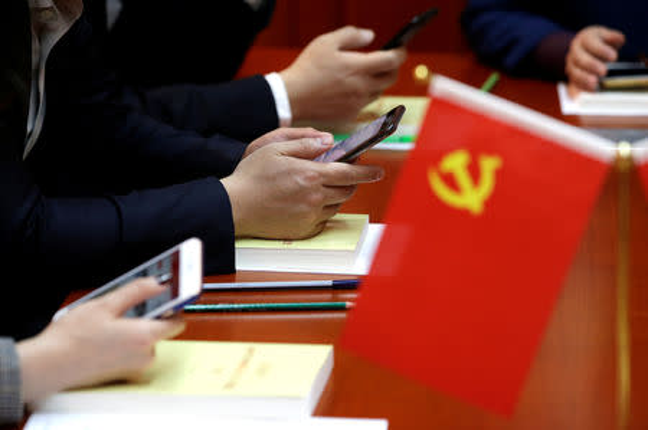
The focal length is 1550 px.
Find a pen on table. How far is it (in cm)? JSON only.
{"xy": [268, 307], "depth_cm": 131.4}
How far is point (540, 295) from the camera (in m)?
1.000
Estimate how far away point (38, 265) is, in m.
1.368
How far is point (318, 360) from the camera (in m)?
1.187
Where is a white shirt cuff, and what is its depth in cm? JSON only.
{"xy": [280, 98], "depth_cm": 187.2}
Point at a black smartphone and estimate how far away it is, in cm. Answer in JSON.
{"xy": [365, 137], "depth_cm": 139.4}
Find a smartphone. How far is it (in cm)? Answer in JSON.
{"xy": [167, 275], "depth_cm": 119.5}
